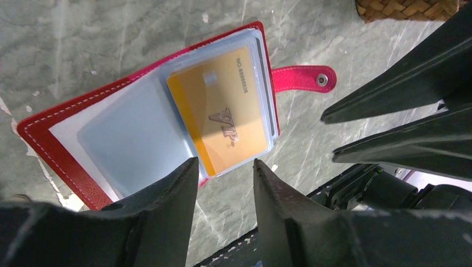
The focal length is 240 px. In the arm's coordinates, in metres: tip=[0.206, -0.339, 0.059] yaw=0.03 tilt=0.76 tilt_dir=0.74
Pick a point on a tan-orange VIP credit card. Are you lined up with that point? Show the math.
Tan-orange VIP credit card: at (214, 90)
Where the gripper would land if it went straight down: (201, 144)
Offset right in the image ≈ 0.009 m
Offset up in the image ≈ 0.040 m
Image right, in the arm's axes = (cos(yaw), sin(yaw)) = (cos(0.03), sin(0.03)) = (1.000, 0.030)
Image up, in the arm's axes = (-sin(yaw), cos(yaw)) = (-0.030, 1.000)
Move = offset right × image right + offset up × image up = 0.009 × (1.000, 0.030) + 0.040 × (-0.030, 1.000) = (0.008, 0.040) m
Goal = tip + move = (0.206, -0.339) + (0.008, 0.040) = (0.214, -0.299) m
Distance to move = √(0.008² + 0.040²) = 0.041 m
Lined up (within 0.02 m)? 0.041 ≥ 0.02, so no
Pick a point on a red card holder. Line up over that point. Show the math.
Red card holder: at (309, 78)
Where the gripper would land if it went straight down: (201, 144)
Offset right in the image ≈ 0.098 m
Offset up in the image ≈ 0.039 m
Image right, in the arm's axes = (cos(yaw), sin(yaw)) = (cos(0.03), sin(0.03)) = (1.000, 0.030)
Image up, in the arm's axes = (-sin(yaw), cos(yaw)) = (-0.030, 1.000)
Move = offset right × image right + offset up × image up = 0.098 × (1.000, 0.030) + 0.039 × (-0.030, 1.000) = (0.097, 0.042) m
Goal = tip + move = (0.206, -0.339) + (0.097, 0.042) = (0.303, -0.297) m
Distance to move = √(0.097² + 0.042²) = 0.106 m
Lined up to begin with (within 0.02 m)? 0.106 ≥ 0.02, so no
